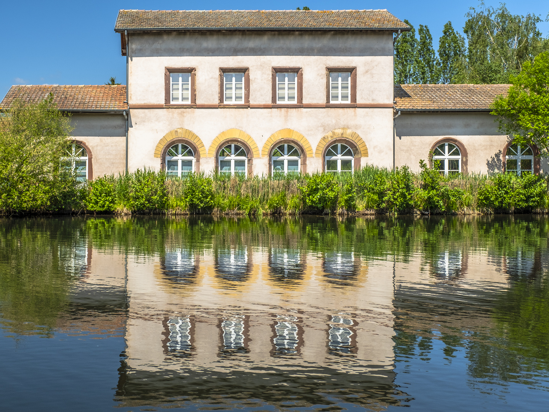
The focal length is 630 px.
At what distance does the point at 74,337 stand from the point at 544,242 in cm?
1205

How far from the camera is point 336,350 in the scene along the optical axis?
5376 mm

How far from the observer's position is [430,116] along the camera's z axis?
31.8 m

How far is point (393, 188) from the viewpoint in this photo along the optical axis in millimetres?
26719

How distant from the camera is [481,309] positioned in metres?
6.98

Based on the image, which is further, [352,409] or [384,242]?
[384,242]

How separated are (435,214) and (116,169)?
15467 mm

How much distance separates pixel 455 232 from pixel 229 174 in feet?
48.7

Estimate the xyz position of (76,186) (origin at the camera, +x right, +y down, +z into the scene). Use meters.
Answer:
(-8.41, -0.82, 26.60)

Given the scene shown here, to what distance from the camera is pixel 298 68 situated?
1231 inches

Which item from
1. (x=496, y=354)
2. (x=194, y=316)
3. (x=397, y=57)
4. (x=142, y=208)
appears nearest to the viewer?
(x=496, y=354)

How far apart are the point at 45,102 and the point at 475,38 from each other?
4278cm

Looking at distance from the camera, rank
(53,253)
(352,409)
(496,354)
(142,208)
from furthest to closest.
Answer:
(142,208)
(53,253)
(496,354)
(352,409)

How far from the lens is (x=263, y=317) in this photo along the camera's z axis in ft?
21.3

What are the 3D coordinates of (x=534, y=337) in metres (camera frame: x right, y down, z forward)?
(2.43, 1.23, 5.83)

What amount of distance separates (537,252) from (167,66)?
22.8 m

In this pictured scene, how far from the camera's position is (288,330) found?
19.6ft

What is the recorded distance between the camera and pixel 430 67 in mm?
59629

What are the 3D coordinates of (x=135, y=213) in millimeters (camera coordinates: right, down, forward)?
(-5900, 333, 26693)

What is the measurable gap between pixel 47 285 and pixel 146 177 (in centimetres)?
1861

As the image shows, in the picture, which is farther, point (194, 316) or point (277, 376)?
point (194, 316)

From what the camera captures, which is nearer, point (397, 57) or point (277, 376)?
point (277, 376)

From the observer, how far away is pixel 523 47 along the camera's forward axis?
55.6m
